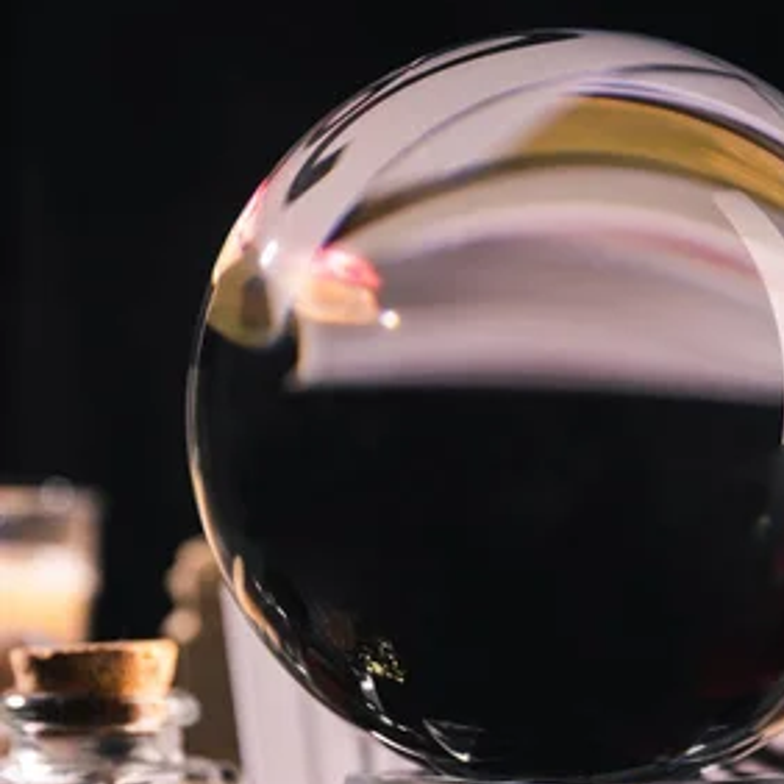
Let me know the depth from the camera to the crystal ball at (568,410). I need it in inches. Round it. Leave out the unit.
17

